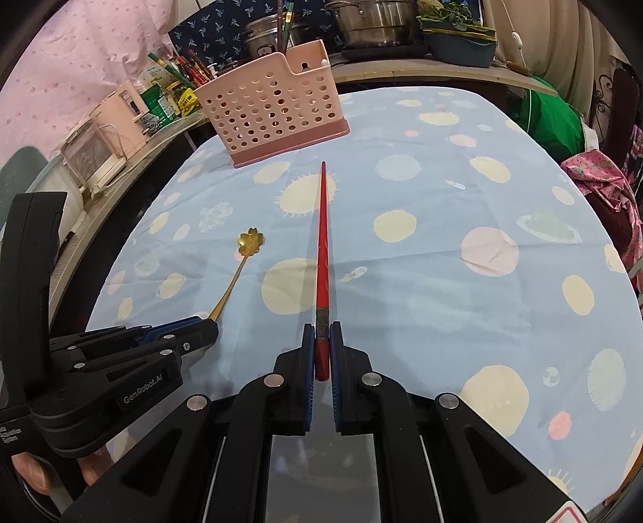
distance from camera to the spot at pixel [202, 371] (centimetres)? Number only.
16.6
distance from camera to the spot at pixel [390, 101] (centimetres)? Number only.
36.6
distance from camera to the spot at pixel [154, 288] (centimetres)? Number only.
24.1
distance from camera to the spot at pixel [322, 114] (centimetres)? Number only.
28.9
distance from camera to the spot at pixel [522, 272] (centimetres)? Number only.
13.7
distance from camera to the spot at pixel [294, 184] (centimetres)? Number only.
26.8
